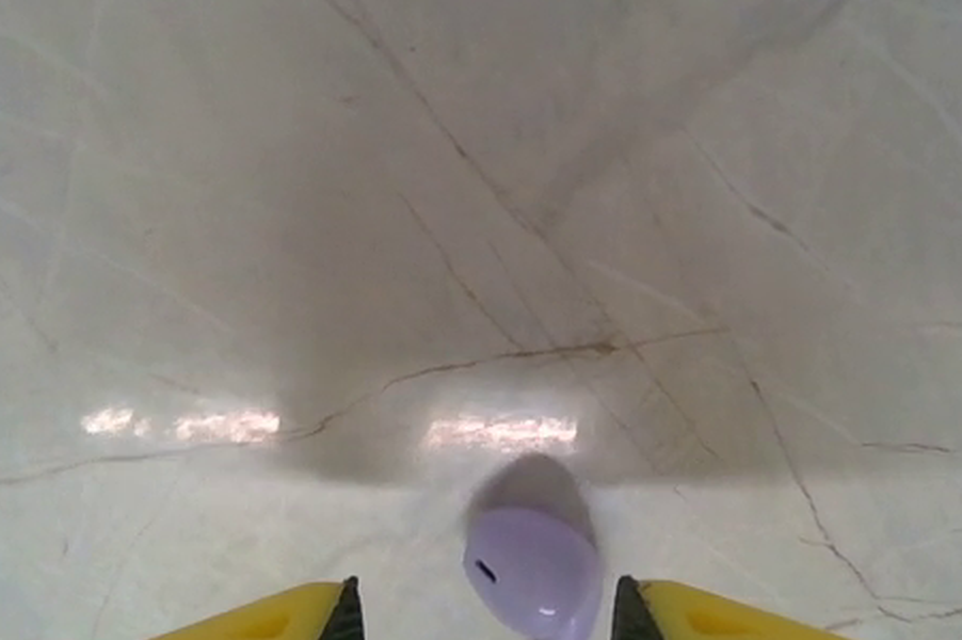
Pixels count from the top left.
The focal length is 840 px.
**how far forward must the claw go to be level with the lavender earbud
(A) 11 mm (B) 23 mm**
A

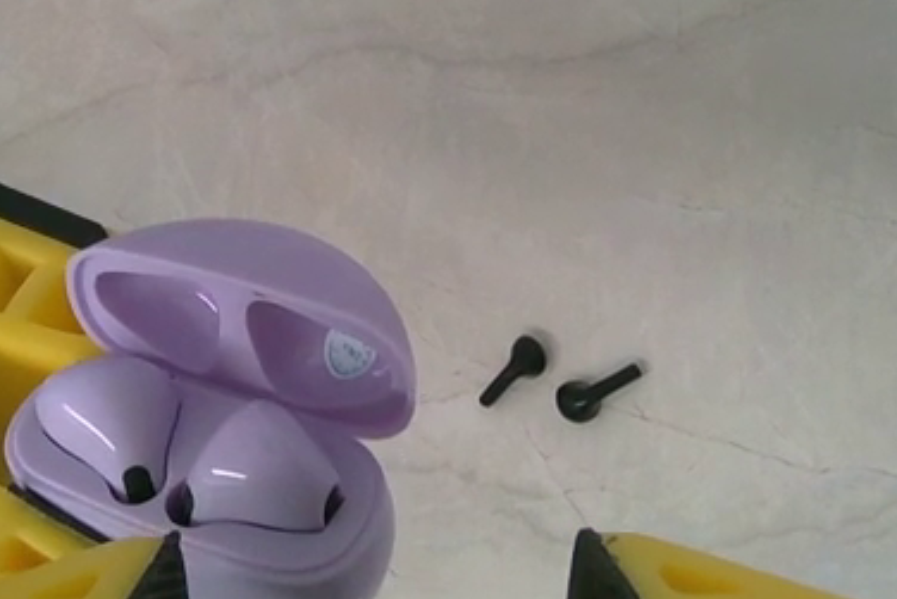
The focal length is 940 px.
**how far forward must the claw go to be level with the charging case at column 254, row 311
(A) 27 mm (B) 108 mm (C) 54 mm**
A

